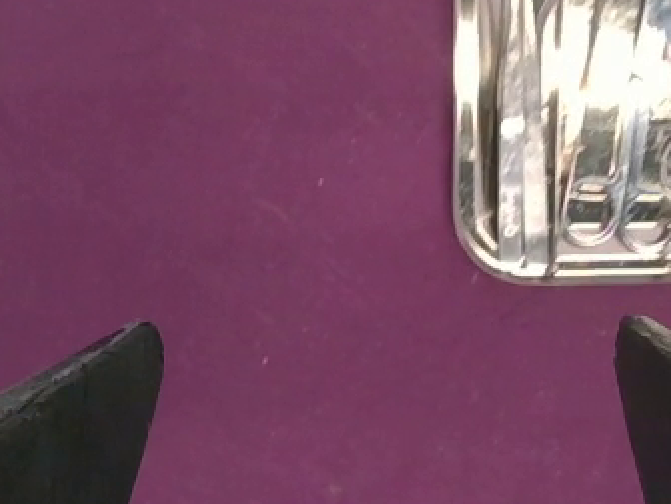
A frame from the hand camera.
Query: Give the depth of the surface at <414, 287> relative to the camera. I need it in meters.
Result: Somewhere near 0.337 m.
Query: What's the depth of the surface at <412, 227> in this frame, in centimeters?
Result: It's about 33.2 cm away.
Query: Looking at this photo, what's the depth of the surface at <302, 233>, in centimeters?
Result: Its depth is about 33.5 cm.
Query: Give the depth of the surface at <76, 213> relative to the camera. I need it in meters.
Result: 0.338 m from the camera.
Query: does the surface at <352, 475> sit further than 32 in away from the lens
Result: No
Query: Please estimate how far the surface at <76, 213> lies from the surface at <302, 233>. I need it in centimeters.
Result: Approximately 9.4 cm.
